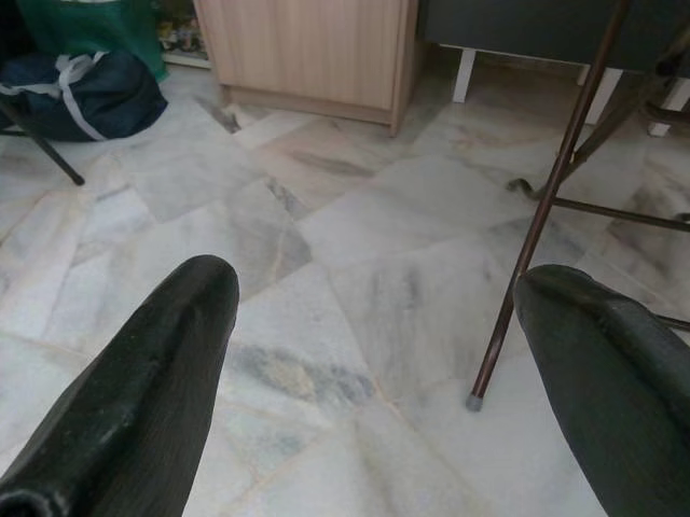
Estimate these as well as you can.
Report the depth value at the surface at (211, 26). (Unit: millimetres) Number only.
1150
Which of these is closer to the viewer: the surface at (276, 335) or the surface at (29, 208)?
surface at (276, 335)
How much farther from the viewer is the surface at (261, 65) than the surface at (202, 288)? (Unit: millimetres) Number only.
1117
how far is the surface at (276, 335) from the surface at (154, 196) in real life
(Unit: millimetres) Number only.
512
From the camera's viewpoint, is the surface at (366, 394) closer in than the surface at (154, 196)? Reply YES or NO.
YES.
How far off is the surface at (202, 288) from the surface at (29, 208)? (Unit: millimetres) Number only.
1235
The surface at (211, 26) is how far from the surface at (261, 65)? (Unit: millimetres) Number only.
153
